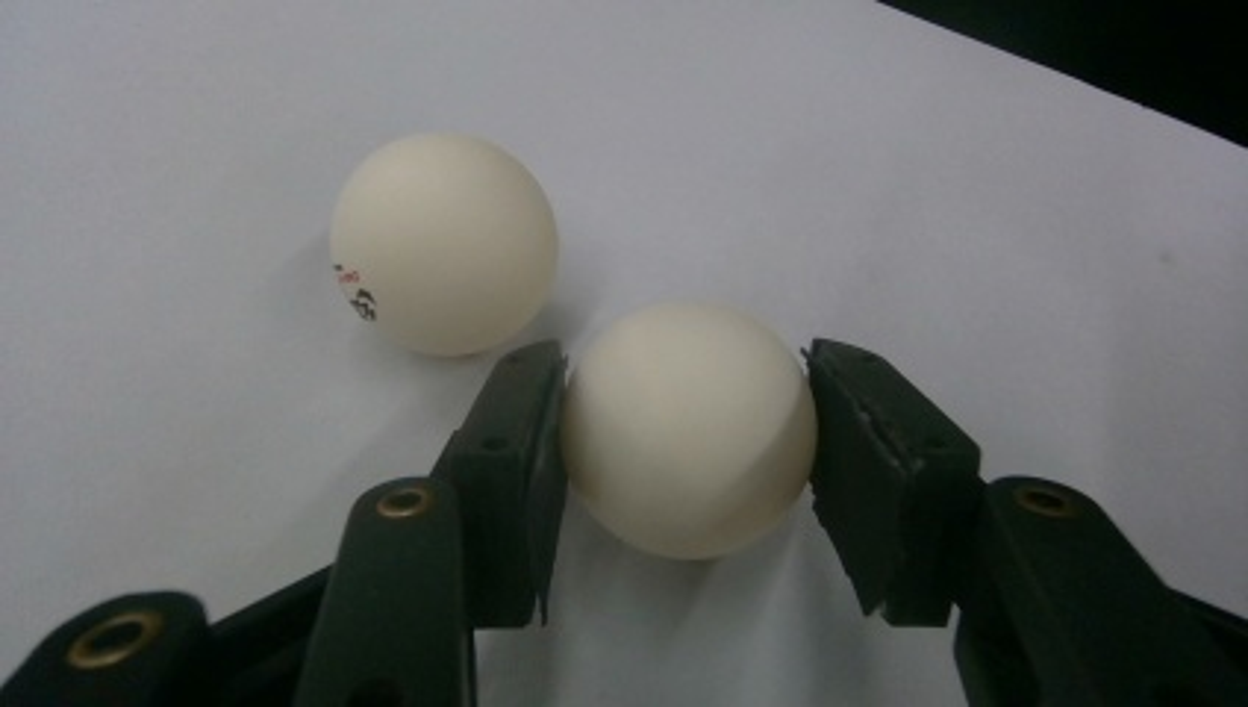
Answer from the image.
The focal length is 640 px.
To grasp the white ball located at (687, 431), what opening width is needed in centimeters? -> Around 3 cm
How far does the white ball located at (687, 431) lie from the point of view of this shot in centimeters? -> Around 7 cm
